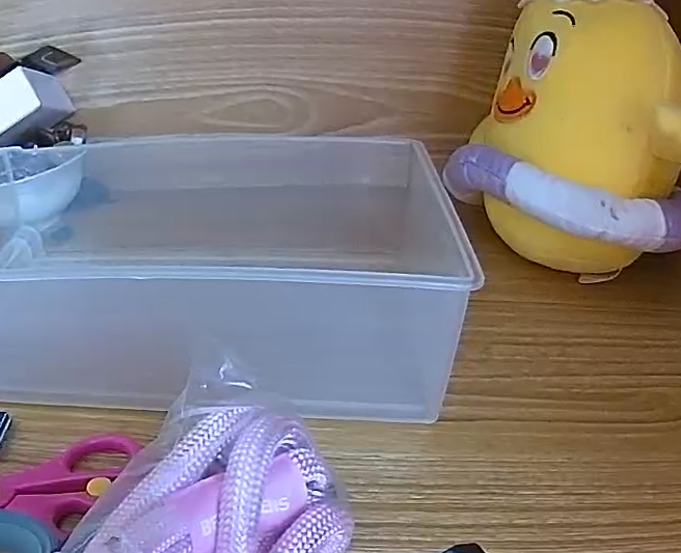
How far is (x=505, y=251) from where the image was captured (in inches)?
16.36

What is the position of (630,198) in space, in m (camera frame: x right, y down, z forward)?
(0.154, -0.044, 0.312)

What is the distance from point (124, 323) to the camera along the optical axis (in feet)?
0.79

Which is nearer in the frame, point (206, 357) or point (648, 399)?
point (206, 357)

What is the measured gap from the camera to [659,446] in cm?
26.8

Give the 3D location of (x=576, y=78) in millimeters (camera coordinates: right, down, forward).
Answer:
(133, -108, 322)

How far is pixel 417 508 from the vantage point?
23.3 cm

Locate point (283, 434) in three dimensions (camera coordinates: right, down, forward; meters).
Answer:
(-0.017, 0.048, 0.193)

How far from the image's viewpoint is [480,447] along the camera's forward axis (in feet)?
0.86

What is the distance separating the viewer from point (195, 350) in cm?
25.1

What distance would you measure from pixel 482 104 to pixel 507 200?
0.527 feet

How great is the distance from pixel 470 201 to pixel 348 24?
0.491ft

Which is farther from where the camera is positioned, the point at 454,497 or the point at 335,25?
the point at 335,25

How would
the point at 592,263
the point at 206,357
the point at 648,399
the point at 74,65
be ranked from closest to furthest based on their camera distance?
the point at 206,357
the point at 648,399
the point at 592,263
the point at 74,65

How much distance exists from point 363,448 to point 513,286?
0.17 meters

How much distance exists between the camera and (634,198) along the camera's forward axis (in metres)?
0.32

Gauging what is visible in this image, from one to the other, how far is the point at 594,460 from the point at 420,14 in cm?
31.9

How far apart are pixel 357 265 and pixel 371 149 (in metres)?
0.07

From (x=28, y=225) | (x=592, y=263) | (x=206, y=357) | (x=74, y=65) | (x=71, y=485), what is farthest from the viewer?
(x=74, y=65)

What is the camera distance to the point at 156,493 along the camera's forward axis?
167 millimetres

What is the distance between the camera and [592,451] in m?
0.26

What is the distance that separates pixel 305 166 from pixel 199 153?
62mm

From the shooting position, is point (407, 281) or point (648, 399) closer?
point (407, 281)
